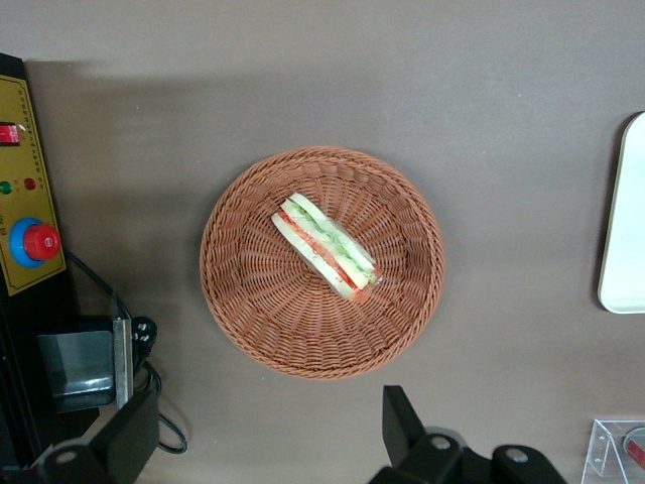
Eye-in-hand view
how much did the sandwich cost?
Can't tell, the photo doesn't show a price for it.
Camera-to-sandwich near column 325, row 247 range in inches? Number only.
16.5
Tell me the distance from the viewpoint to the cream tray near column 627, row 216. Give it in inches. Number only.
19.6
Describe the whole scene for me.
A round brown wicker basket holding a wrapped sandwich sits near the middle of a grey surface. On the left is a black machine with a yellow panel, a red button and a black cable, and on the right a white flat item and a clear plastic piece are partly in frame. Dark gripper parts show along the bottom edge.
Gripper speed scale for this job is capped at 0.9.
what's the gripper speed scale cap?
It's capped at 0.9.
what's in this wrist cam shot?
A wrapped sandwich in a round woven basket on a grey surface, with a machine with a yellow panel at the left and dark gripper parts along the bottom.
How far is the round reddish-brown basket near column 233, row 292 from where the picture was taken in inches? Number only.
19.8
